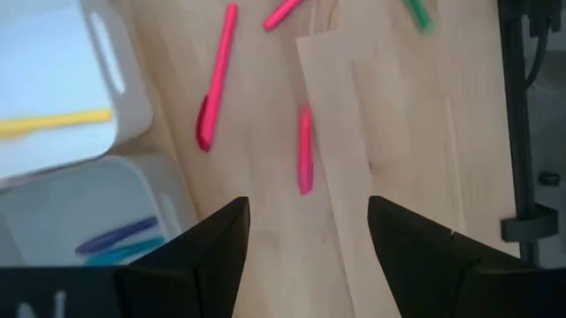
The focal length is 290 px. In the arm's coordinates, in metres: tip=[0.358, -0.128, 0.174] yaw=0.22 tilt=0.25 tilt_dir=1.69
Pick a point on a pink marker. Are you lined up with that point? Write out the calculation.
Pink marker: pixel (207, 118)
Spot straight below the gripper: (291, 162)
Gap right in the picture: about -0.079 m
Gap up in the picture: about 0.043 m
Picture right, in the arm's axes = (cos(yaw), sin(yaw)) = (cos(0.22), sin(0.22)) = (0.976, 0.218)
Picture up, in the arm's axes = (-sin(yaw), cos(yaw)) = (-0.218, 0.976)
Move = gap right * picture right + gap up * picture up = -0.079 * (0.976, 0.218) + 0.043 * (-0.218, 0.976) = (-0.086, 0.025) m
Goal = tip + move = (0.358, -0.128) + (-0.086, 0.025) = (0.272, -0.103) m
Distance to move = sqrt((-0.086)^2 + 0.025^2) = 0.090 m
Lined up (within 0.02 m)? 0.090 >= 0.02, so no
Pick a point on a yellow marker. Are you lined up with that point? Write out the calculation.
Yellow marker: pixel (19, 127)
Spot straight below the gripper: (291, 162)
Gap right in the picture: about -0.253 m
Gap up in the picture: about 0.036 m
Picture right, in the arm's axes = (cos(yaw), sin(yaw)) = (cos(0.22), sin(0.22)) = (0.976, 0.218)
Picture up, in the arm's axes = (-sin(yaw), cos(yaw)) = (-0.218, 0.976)
Move = gap right * picture right + gap up * picture up = -0.253 * (0.976, 0.218) + 0.036 * (-0.218, 0.976) = (-0.255, -0.020) m
Goal = tip + move = (0.358, -0.128) + (-0.255, -0.020) = (0.103, -0.148) m
Distance to move = sqrt((-0.255)^2 + (-0.020)^2) = 0.256 m
Lined up (within 0.02 m)? 0.256 >= 0.02, so no
